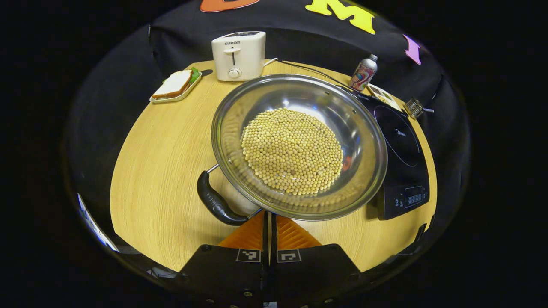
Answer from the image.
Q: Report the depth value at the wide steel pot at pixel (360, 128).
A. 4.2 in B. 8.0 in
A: B
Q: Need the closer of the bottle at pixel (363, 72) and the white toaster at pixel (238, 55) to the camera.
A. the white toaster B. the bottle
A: A
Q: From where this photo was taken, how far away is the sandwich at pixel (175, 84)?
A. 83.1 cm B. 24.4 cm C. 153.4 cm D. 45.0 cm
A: B
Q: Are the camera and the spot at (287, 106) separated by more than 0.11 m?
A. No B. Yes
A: B
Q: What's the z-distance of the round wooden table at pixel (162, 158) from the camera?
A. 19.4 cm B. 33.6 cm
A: A
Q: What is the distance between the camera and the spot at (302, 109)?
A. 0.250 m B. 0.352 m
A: A
